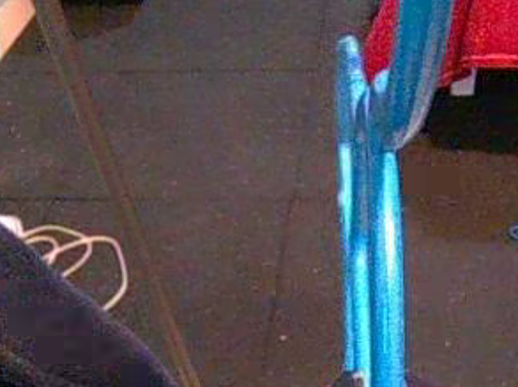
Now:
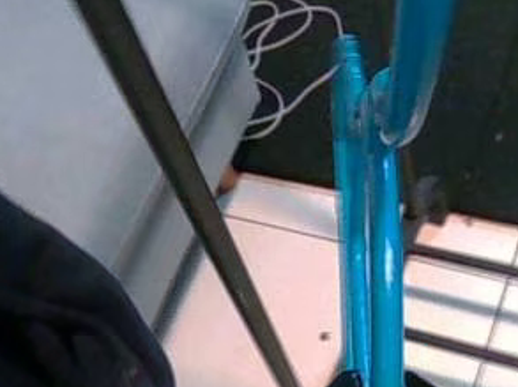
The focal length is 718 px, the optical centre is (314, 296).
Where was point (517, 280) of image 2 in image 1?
out of view
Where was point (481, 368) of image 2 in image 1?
out of view
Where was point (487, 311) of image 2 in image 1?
out of view
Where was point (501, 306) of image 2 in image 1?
out of view
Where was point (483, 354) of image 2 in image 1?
out of view
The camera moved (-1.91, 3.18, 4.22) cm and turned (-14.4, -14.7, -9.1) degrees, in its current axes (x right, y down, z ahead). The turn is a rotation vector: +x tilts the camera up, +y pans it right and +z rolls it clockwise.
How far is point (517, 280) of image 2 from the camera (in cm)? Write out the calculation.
In image 1: out of view, so can't triangulate
Depth: about 93.0 cm
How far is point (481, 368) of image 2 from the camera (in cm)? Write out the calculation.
In image 1: out of view, so can't triangulate
Depth: about 88.1 cm
